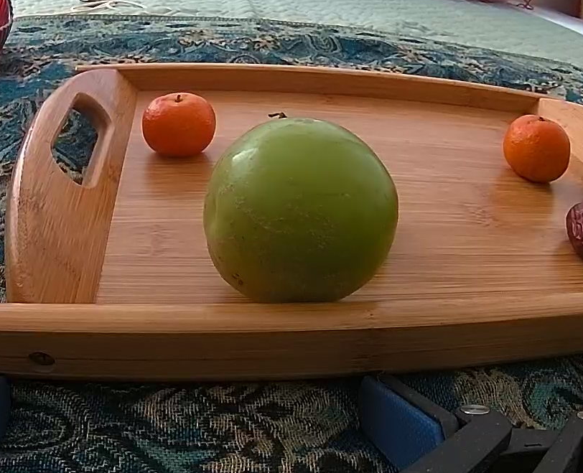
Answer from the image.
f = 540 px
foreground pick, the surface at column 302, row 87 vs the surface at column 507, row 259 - The surface at column 507, row 259.
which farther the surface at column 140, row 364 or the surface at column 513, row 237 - The surface at column 513, row 237.
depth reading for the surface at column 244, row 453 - 131 millimetres.
